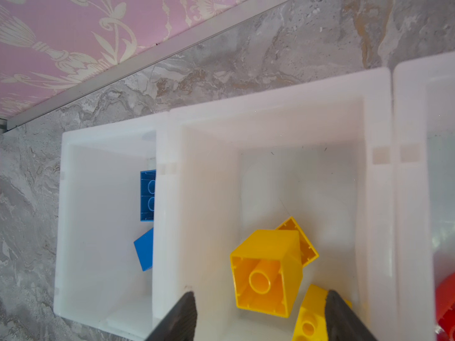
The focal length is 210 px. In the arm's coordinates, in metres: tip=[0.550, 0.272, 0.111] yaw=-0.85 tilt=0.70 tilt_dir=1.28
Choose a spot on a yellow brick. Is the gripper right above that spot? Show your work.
Yellow brick: pixel (265, 276)
Going straight down, the gripper lands at: (272, 287)
Error right in the picture ≈ -0.003 m
Error up in the picture ≈ 0.005 m
Picture right, in the arm's axes = (cos(yaw), sin(yaw)) = (cos(-0.85), sin(-0.85)) = (0.660, -0.751)
Picture up, in the arm's axes = (-sin(yaw), cos(yaw)) = (0.751, 0.660)
Move = error right · picture right + error up · picture up = -0.003 · (0.660, -0.751) + 0.005 · (0.751, 0.660) = (0.002, 0.006) m
New position = tip + move = (0.550, 0.272) + (0.002, 0.006) = (0.552, 0.278) m
Length of the move = √(0.002² + 0.006²) = 0.006 m
Lined up (within 0.02 m)? 0.006 < 0.02, so yes
